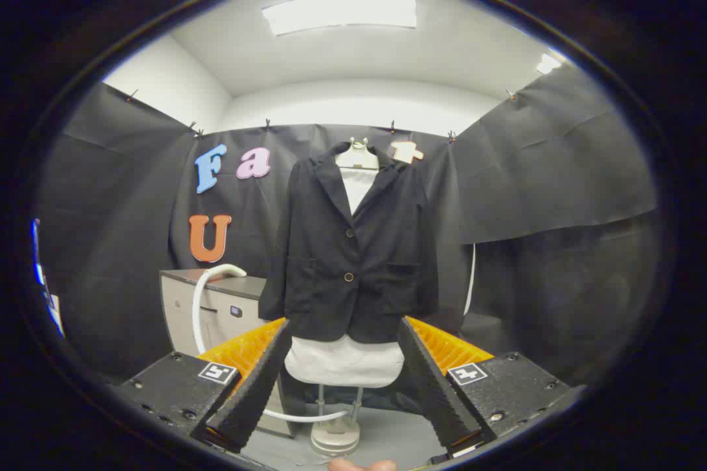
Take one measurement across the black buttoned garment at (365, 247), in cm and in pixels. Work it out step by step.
Actual size ≈ 44.5 cm
Edge pixels: (277, 231), (436, 260)
Size in pixels = √((436 − 277)² + (260 − 231)²) = 162 px
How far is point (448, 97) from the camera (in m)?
1.256
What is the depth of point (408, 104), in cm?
123.8
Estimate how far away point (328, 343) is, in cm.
47.1
